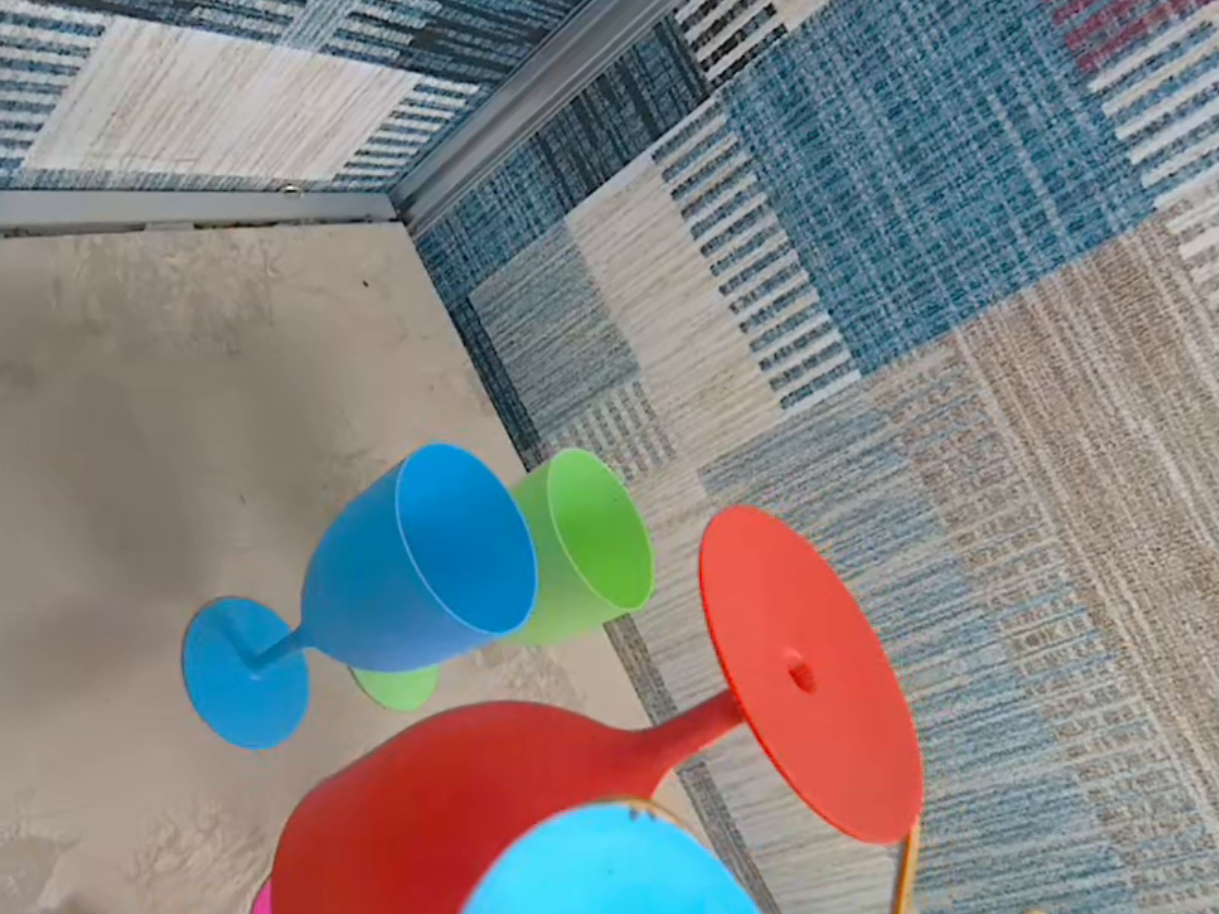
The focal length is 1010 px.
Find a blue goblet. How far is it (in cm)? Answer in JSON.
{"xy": [391, 564], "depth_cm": 40.3}
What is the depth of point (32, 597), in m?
0.455
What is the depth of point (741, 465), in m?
0.765
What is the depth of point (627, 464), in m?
0.818
